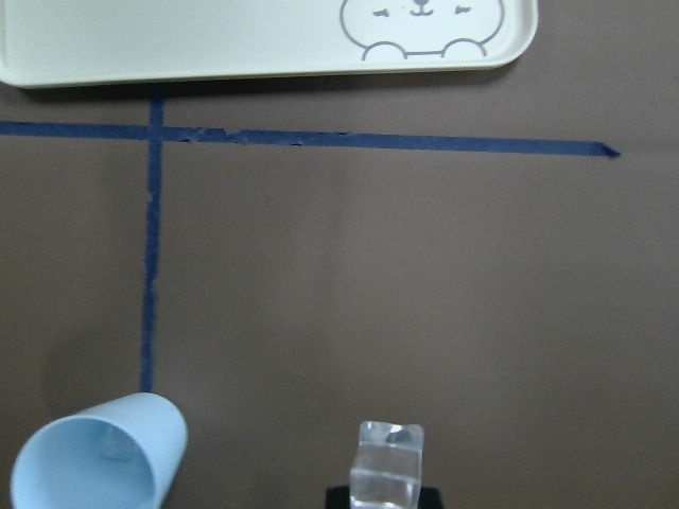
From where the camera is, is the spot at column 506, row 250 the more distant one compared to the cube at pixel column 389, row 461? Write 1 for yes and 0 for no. 1
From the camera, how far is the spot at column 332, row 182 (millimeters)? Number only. 338
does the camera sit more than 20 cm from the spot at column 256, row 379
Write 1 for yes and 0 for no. 1
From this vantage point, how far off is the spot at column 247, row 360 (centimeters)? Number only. 33.8
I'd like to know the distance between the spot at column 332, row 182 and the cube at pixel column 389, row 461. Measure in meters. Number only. 0.213
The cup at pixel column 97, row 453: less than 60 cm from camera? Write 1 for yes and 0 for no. 1
